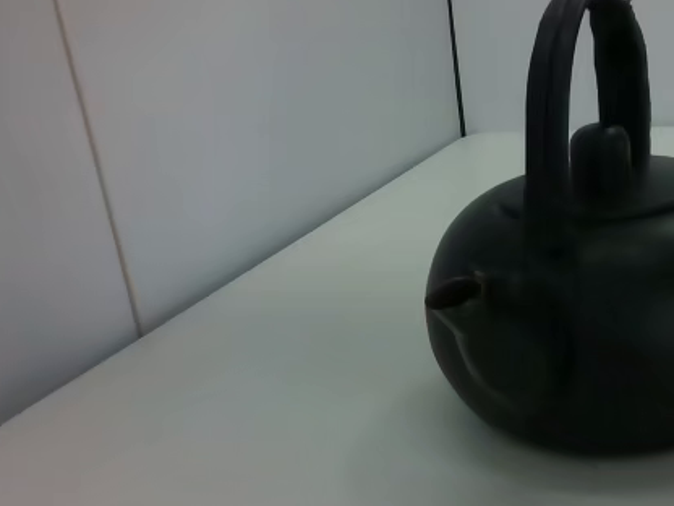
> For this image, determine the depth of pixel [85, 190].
50.0 cm
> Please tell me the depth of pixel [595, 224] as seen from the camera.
32.2 cm
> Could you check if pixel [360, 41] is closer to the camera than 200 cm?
yes
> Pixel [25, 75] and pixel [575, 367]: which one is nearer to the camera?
pixel [575, 367]
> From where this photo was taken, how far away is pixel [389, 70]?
74.1 cm
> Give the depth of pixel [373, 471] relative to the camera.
36.2 cm
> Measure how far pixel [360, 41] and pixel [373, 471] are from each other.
41.2 cm
